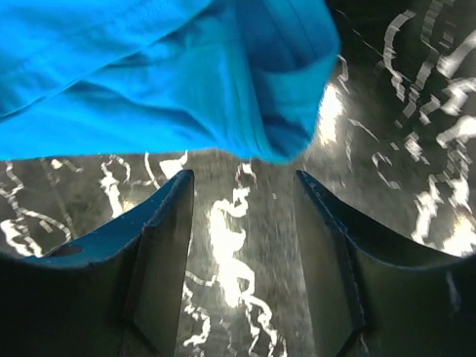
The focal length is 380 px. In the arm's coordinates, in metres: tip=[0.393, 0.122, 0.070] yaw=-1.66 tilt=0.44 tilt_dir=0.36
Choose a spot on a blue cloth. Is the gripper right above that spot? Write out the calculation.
Blue cloth: pixel (102, 23)
Spot straight below the gripper: (253, 148)
Error right in the image ~ -0.072 m
Error up in the image ~ 0.050 m
Image right, in the arm's axes = (cos(yaw), sin(yaw)) = (cos(-1.66), sin(-1.66)) = (-0.089, -0.996)
Image up, in the arm's axes = (-sin(yaw), cos(yaw)) = (0.996, -0.089)
Move = error right * image right + error up * image up = -0.072 * (-0.089, -0.996) + 0.050 * (0.996, -0.089) = (0.056, 0.067) m
Target = tip + move = (0.393, 0.122) + (0.056, 0.067) = (0.449, 0.189) m
Distance to move = sqrt(0.056**2 + 0.067**2) = 0.087 m
Lined up (within 0.02 m)? 0.087 >= 0.02, so no
